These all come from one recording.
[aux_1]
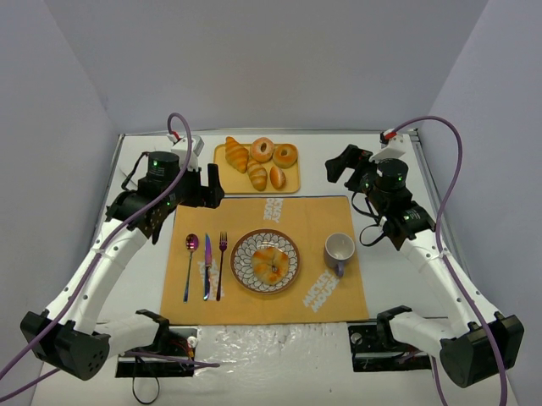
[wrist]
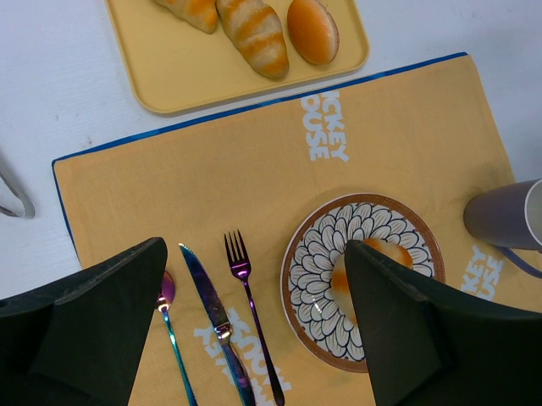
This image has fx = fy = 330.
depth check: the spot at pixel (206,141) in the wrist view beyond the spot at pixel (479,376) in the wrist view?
Yep
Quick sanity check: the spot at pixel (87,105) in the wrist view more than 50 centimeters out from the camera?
Nope
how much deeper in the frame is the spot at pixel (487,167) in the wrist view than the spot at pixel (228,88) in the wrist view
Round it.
6 centimeters
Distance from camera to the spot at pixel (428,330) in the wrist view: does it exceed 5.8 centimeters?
Yep
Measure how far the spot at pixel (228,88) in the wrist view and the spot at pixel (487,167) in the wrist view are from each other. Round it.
37 centimeters
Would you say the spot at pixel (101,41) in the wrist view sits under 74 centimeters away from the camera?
Yep
